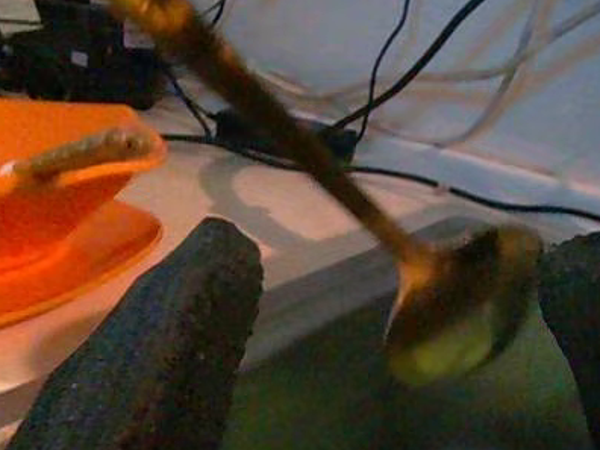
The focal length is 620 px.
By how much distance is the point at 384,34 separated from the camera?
529mm

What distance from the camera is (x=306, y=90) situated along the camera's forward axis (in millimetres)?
601

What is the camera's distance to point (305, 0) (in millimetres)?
582

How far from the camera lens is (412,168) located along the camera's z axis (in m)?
0.542

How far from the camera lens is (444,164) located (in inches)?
20.63

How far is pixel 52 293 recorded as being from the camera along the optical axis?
0.277m

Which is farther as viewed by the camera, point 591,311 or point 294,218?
point 294,218

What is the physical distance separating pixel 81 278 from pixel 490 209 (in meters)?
0.328

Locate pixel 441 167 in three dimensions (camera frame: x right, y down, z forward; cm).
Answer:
(12.6, -5.1, 52.6)

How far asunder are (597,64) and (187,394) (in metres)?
0.439

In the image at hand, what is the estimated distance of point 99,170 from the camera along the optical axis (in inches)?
9.92

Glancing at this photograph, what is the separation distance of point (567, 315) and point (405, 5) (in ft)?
1.521

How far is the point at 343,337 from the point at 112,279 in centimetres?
11.4

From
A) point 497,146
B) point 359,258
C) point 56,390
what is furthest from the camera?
point 497,146

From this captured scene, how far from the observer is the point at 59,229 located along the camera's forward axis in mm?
284

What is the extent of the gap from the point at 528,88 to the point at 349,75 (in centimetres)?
17.2

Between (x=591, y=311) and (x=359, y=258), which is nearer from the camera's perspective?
(x=591, y=311)

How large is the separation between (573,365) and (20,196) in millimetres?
212

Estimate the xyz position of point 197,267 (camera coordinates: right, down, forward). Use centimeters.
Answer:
(-1.4, 0.6, 8.4)

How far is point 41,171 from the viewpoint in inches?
9.20

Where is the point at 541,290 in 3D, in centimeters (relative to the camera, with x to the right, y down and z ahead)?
(4.1, 1.1, 10.0)

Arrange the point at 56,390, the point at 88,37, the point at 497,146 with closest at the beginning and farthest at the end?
the point at 56,390 → the point at 497,146 → the point at 88,37

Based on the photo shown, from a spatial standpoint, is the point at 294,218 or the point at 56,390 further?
the point at 294,218
